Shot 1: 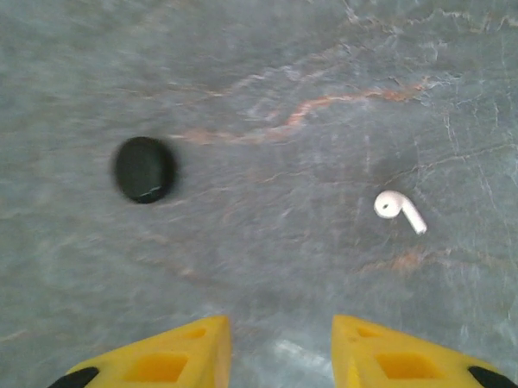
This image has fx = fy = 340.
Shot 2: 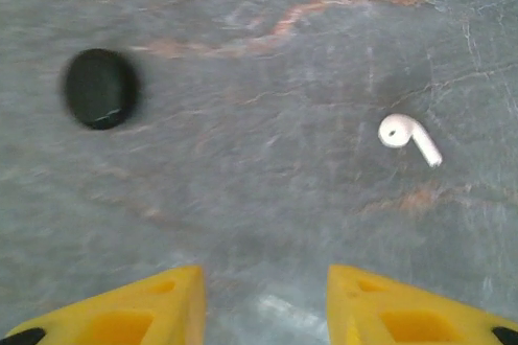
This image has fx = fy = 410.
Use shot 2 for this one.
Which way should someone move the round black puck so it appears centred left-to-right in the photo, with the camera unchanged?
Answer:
right
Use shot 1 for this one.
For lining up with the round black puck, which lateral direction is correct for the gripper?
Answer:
left
